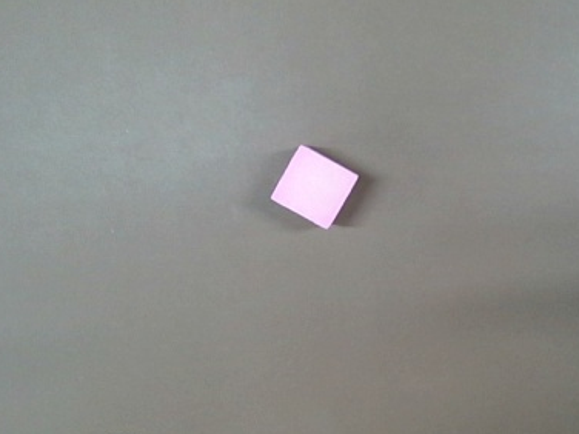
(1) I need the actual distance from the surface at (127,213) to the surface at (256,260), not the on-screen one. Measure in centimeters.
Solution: 14.7 centimeters
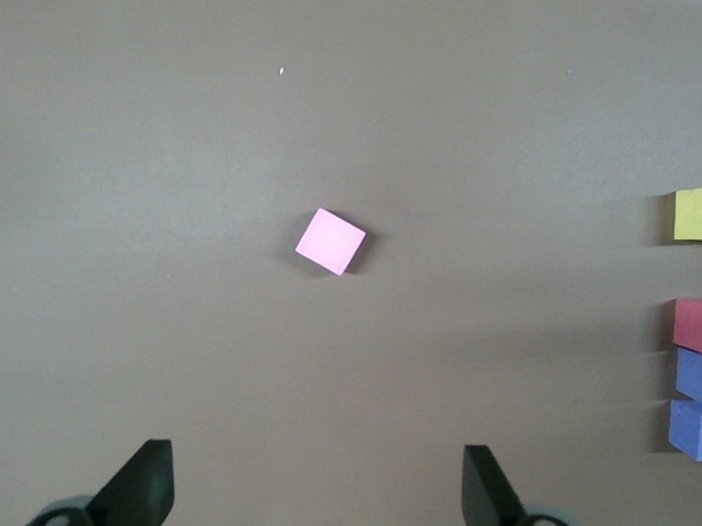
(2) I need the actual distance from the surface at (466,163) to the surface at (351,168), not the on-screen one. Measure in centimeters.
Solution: 14.9 centimeters
